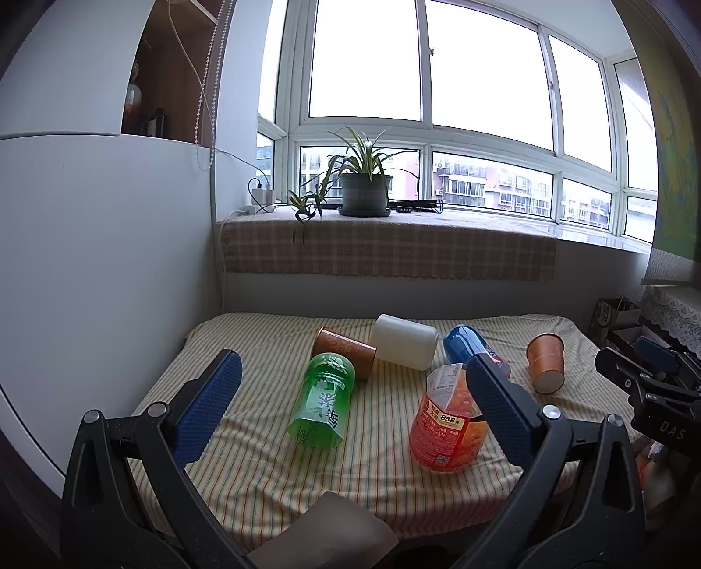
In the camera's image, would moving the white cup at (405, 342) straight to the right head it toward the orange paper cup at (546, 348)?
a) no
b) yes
b
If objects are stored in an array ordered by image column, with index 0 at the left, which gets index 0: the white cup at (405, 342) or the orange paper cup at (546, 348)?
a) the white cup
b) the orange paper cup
a
